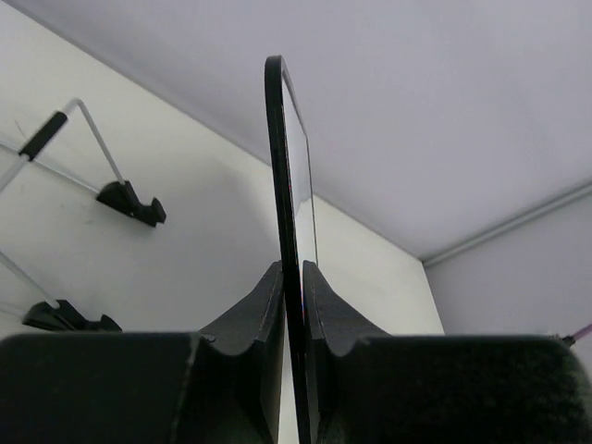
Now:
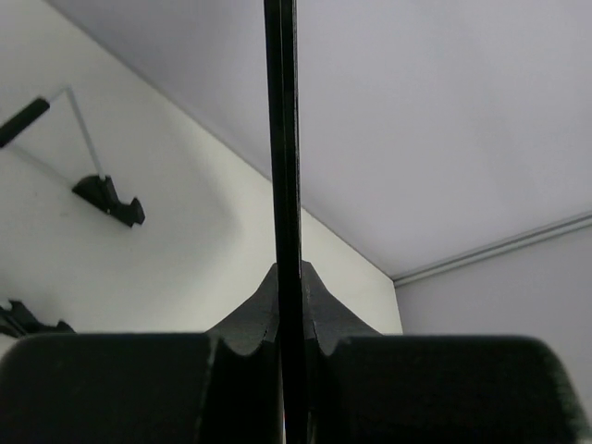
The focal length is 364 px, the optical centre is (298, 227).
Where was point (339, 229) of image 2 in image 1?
[360, 215]
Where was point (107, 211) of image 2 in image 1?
[131, 214]
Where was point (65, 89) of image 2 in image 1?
[77, 103]
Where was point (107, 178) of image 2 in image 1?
[126, 182]
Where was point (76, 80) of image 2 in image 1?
[88, 97]
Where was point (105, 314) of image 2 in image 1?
[139, 309]
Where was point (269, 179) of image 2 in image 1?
hidden
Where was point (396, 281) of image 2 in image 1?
[425, 262]
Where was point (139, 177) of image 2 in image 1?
[156, 180]
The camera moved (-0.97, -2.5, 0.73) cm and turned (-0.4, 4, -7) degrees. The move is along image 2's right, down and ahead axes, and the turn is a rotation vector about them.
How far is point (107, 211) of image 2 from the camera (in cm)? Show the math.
Match in image 1: (131, 214)
Lens distortion: small
Corrected for the turn = (131, 214) rotated by (0.4, -4, 7) degrees = (102, 188)
Shift in y = 188 - 211 = -23 px
Pixels from centre = 188 - 227 = -39 px
Depth = (focal length * move down - pixels from centre * move ahead) / shift = (364 * (-2.5) - (-39) * 0.73) / (-23) = (-910 - (-28.47)) / (-23) = -881.53 / (-23) = 38.3 cm
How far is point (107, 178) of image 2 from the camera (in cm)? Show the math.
Match in image 1: (126, 182)
Lens distortion: small
Corrected for the turn = (126, 182) rotated by (0.4, -4, 7) degrees = (101, 155)
Shift in y = 155 - 178 = -23 px
Pixels from centre = 155 - 227 = -72 px
Depth = (focal length * move down - pixels from centre * move ahead) / shift = (364 * (-2.5) - (-72) * 0.73) / (-23) = (-910 - (-52.56)) / (-23) = -857.44 / (-23) = 37.3 cm
